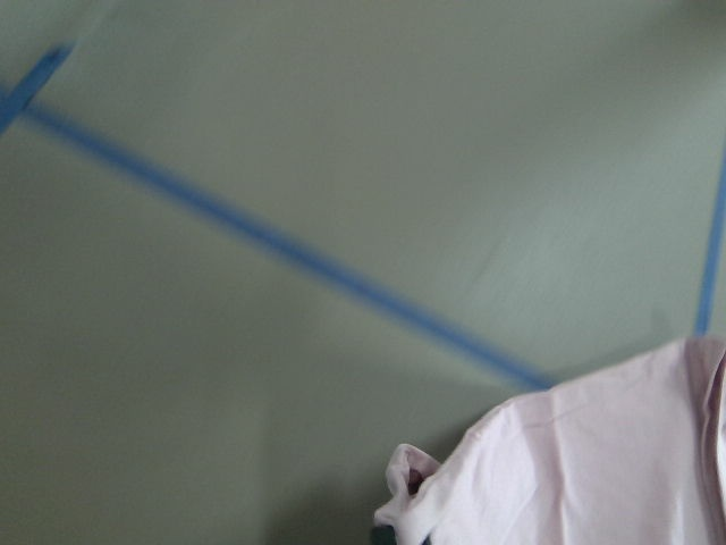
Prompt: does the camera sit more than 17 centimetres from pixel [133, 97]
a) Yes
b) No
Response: a)

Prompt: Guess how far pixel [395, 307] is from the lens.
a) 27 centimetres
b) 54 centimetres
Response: a)

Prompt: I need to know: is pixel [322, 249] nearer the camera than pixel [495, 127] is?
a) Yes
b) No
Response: a)

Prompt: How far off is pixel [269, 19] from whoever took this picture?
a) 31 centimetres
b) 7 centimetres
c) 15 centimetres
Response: a)

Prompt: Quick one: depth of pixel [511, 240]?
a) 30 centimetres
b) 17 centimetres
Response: a)

